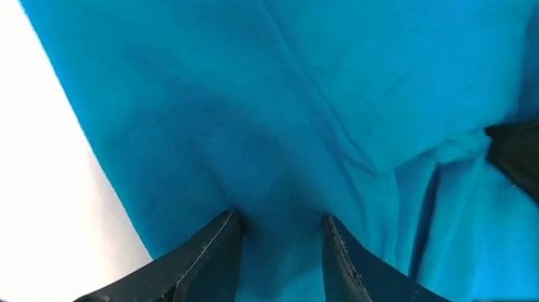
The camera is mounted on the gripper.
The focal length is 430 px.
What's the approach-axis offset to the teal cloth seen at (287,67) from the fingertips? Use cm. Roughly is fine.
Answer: around 3 centimetres
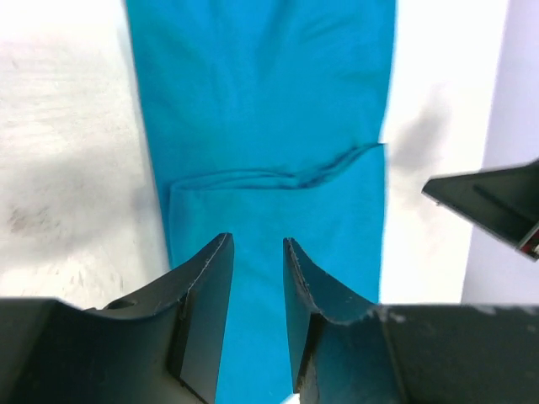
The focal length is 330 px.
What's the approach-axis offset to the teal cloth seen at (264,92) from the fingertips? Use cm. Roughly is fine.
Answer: around 11 centimetres
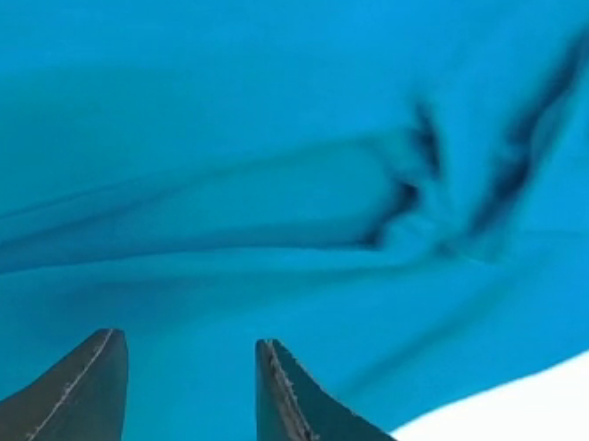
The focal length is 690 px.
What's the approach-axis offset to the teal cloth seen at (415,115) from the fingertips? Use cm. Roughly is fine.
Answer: around 12 centimetres
